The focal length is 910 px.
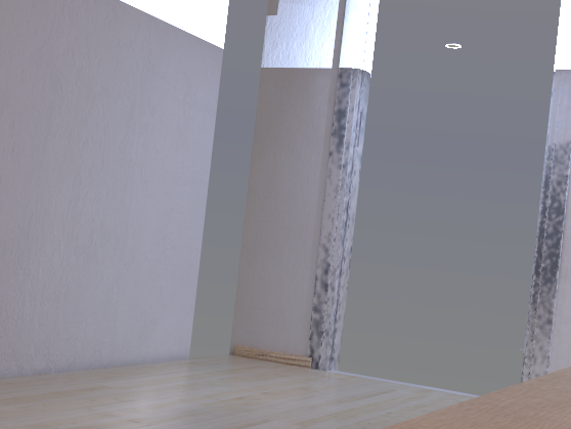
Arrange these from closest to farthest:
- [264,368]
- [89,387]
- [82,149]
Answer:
[89,387] → [82,149] → [264,368]

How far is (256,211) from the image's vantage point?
13.5ft

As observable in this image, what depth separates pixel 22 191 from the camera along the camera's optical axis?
2903 mm

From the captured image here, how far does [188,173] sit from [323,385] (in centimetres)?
101

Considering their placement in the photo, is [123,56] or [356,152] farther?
[356,152]

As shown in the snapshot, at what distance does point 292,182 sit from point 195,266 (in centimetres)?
59

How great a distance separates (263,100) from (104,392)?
5.76 ft

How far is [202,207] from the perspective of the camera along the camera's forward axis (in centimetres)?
380

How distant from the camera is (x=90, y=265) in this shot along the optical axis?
10.6 ft

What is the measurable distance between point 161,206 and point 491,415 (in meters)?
2.47

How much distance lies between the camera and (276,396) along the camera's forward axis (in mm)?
3071

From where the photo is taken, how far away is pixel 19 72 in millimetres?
2861

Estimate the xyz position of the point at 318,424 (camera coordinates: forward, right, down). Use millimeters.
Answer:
(2652, 98, 618)

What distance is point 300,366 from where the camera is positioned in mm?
3910

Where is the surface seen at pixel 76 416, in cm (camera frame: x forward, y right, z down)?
(242, -56, 54)

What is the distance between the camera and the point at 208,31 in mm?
3743

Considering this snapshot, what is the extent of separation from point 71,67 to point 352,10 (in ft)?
4.59

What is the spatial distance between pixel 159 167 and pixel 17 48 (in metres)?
0.82

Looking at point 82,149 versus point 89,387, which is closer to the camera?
point 89,387

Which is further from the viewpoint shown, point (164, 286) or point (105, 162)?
point (164, 286)

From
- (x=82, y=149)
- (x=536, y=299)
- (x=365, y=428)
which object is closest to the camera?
(x=365, y=428)

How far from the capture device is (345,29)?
3962mm

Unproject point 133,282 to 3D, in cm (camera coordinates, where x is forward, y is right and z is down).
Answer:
(344, -57, 26)
